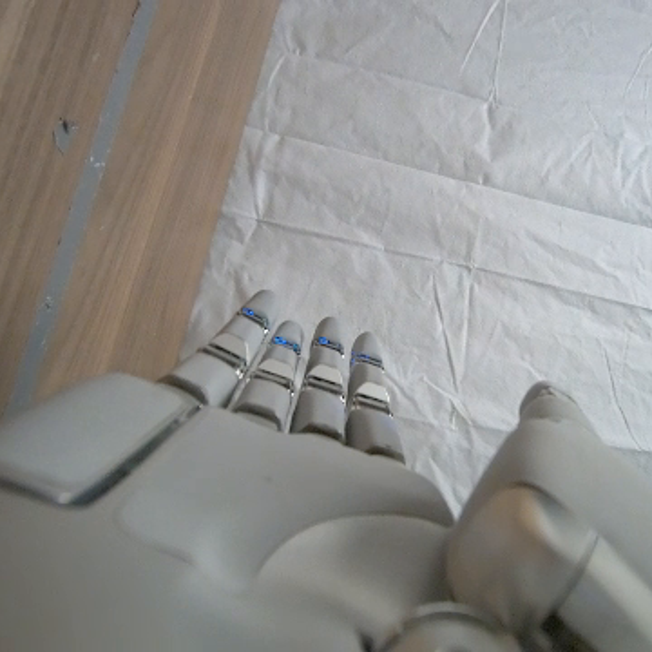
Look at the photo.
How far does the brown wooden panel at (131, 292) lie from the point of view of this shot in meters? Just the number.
0.326
